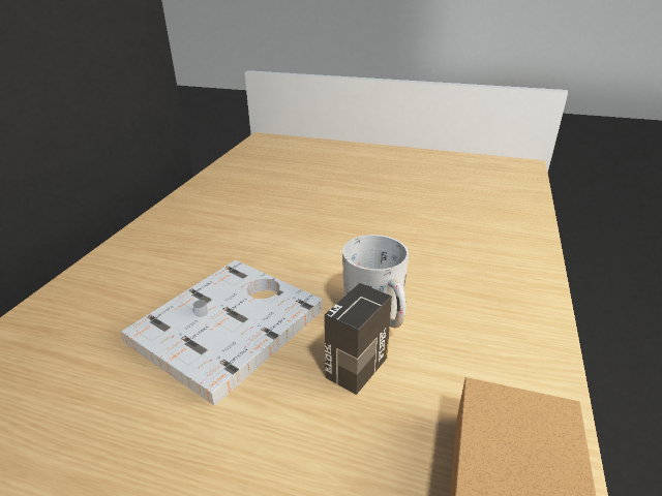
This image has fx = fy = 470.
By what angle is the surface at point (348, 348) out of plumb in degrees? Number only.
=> 0
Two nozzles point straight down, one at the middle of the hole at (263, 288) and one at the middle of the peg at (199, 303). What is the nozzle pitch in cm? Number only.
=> 8
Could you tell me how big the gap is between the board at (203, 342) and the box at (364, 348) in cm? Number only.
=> 7
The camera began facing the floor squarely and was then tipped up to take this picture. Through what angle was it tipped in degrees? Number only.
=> 58
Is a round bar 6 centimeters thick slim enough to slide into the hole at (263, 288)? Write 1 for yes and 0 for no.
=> 0
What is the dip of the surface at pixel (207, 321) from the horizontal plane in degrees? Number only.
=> 1
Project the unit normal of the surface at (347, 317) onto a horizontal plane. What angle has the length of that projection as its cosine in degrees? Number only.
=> 89
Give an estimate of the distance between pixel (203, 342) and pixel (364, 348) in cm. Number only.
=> 19
